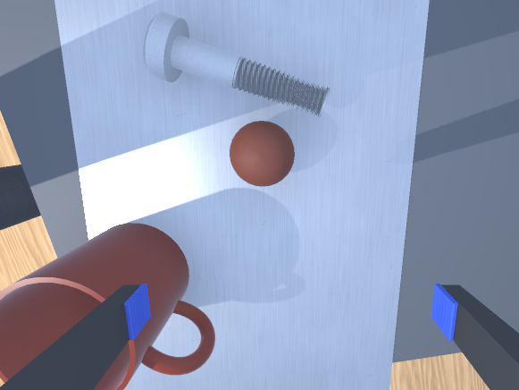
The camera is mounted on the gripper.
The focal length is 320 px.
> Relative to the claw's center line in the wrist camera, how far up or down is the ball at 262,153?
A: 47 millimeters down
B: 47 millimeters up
B
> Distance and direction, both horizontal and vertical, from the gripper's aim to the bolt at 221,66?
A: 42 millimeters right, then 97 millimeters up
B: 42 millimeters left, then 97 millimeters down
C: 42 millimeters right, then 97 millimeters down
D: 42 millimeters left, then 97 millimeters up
D
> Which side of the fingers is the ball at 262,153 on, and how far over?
17 millimeters left
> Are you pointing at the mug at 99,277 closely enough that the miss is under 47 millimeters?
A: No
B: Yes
A
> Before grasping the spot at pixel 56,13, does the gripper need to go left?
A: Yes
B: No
A
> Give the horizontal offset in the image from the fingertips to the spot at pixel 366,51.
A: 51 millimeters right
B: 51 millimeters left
A
